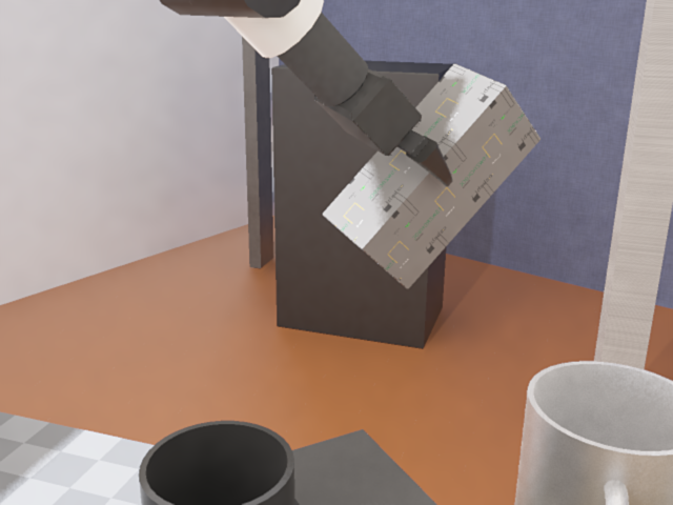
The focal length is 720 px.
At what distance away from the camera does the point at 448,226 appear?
0.66 metres

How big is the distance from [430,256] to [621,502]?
0.36 metres

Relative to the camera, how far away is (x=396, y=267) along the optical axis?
2.139ft

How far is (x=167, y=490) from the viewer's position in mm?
339

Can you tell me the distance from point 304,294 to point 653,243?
132.4 cm

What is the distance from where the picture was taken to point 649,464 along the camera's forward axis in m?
0.33

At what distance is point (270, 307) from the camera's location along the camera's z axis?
2.87 meters

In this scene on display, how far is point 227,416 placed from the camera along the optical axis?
6.989 feet

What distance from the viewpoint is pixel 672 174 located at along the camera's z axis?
1.53 meters

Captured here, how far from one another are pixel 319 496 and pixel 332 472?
1.9 centimetres

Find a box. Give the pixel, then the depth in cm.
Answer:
(414, 199), 62.4 cm

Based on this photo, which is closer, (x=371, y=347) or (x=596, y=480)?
(x=596, y=480)

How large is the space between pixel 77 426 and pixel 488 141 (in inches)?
70.37

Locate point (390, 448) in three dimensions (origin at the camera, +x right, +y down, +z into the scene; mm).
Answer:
(149, 541, 1985)

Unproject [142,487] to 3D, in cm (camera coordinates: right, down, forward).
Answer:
(-8.1, 9.8, 30.0)

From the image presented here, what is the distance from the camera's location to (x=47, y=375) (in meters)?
2.35

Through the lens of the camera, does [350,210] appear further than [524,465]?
Yes

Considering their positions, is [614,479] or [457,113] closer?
[614,479]
